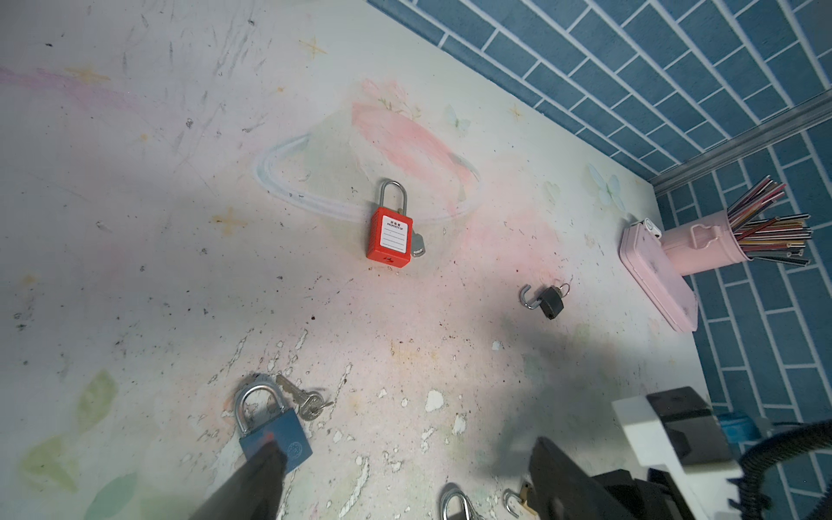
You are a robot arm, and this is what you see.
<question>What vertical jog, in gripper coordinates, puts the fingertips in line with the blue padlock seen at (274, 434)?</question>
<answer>The gripper should go 88 millimeters down.</answer>
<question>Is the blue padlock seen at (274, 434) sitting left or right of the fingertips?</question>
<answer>For the blue padlock seen at (274, 434), it's left.</answer>
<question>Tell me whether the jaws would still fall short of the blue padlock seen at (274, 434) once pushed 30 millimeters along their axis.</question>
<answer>yes</answer>
